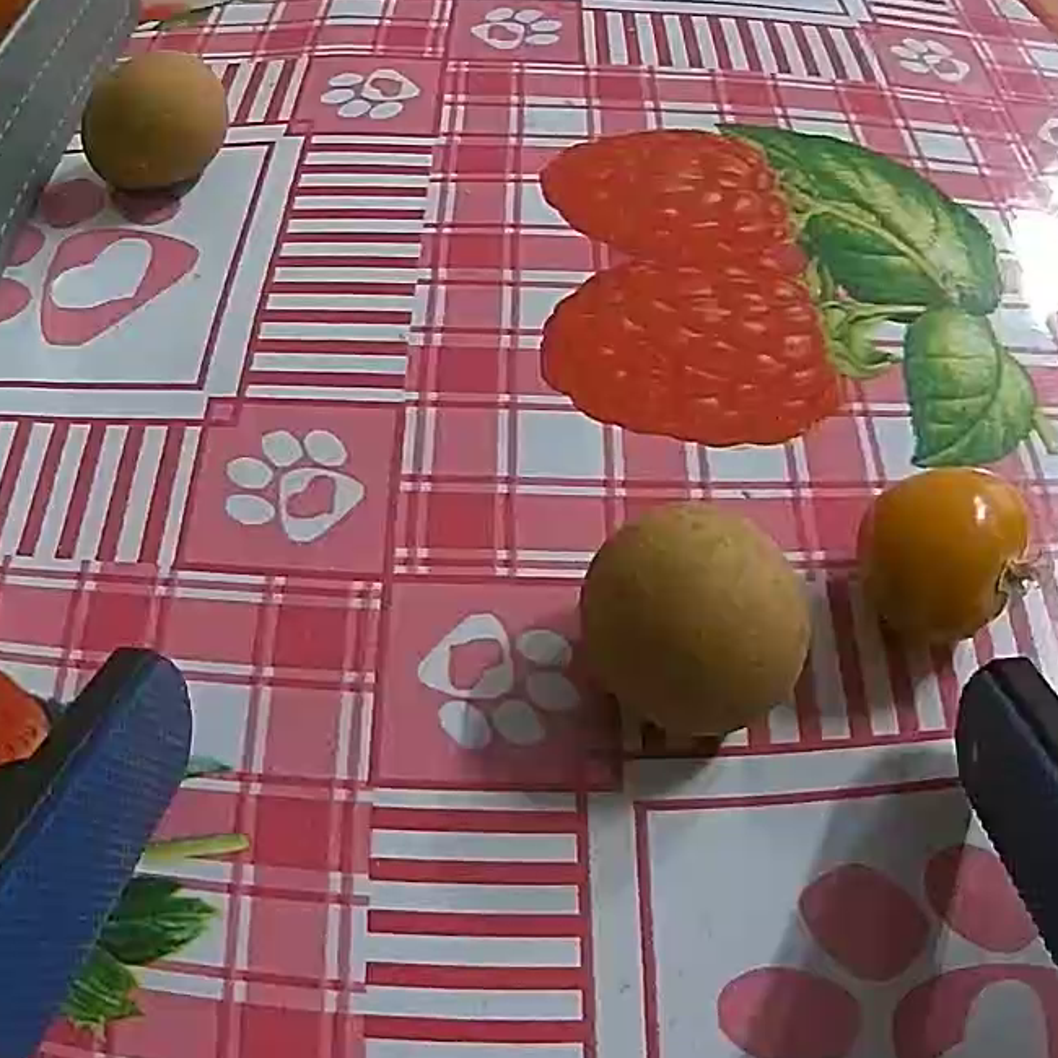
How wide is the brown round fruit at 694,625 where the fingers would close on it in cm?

2.7

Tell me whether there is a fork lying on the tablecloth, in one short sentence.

No, there is no fork on the tablecloth.

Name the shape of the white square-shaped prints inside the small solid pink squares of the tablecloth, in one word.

Paws

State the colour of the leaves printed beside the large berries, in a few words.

Green

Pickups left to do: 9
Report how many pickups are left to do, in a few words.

9 pickups

